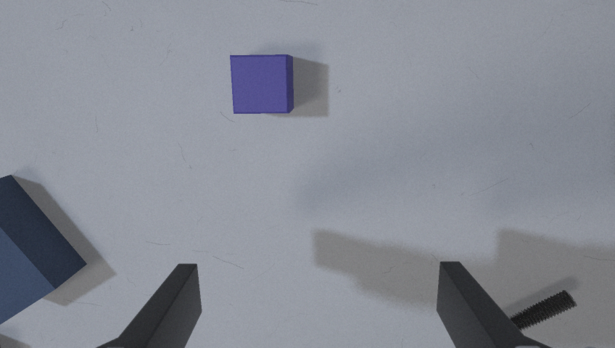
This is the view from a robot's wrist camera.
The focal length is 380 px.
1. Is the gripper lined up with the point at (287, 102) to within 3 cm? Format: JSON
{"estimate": false}
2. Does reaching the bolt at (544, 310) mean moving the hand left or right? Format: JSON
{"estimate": "right"}
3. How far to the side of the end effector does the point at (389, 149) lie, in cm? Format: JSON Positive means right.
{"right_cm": 3.8}
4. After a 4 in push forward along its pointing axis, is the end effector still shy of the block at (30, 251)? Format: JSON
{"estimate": false}
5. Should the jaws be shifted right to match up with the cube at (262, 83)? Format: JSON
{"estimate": false}
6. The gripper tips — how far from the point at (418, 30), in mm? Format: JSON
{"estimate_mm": 130}
